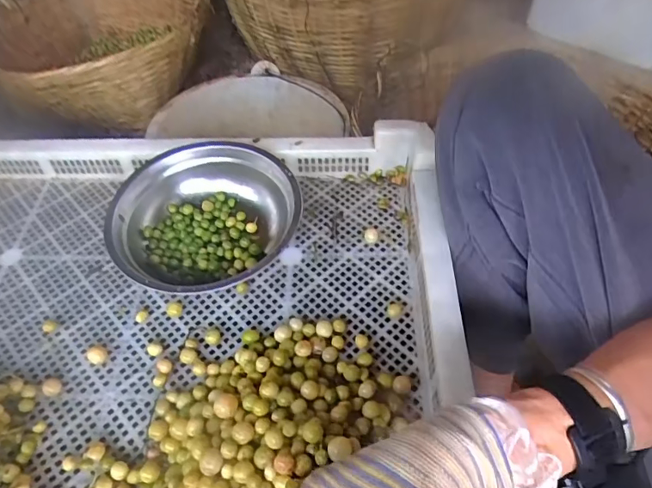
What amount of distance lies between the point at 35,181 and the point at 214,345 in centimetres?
32.5

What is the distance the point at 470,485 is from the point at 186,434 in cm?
21.6

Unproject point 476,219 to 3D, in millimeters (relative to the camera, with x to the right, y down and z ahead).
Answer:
(126, -21, 403)

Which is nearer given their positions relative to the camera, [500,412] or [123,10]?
[500,412]

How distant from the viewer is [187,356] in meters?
0.418

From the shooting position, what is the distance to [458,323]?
387 millimetres

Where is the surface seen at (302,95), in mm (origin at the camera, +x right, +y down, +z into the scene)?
(-43, -268, 870)

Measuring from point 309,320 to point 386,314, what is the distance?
7.1 centimetres

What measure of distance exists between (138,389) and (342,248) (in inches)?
9.03

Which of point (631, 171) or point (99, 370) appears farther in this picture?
point (99, 370)

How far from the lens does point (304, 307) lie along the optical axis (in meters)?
0.453

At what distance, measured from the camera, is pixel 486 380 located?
0.491 metres

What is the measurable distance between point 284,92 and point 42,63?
2.686 ft

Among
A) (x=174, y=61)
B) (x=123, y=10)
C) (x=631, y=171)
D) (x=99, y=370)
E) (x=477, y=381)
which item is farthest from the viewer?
(x=123, y=10)

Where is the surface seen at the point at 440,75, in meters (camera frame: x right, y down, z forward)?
(0.234, -0.345, 0.983)

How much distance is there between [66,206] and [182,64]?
65.8 cm

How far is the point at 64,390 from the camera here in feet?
1.353

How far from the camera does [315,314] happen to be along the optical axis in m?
0.447

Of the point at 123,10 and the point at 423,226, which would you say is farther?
the point at 123,10

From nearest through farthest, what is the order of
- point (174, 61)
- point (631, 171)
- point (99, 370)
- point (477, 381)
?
point (631, 171), point (99, 370), point (477, 381), point (174, 61)

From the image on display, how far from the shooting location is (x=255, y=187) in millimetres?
511

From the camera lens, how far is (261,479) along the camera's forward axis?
322 millimetres

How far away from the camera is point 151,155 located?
555 millimetres
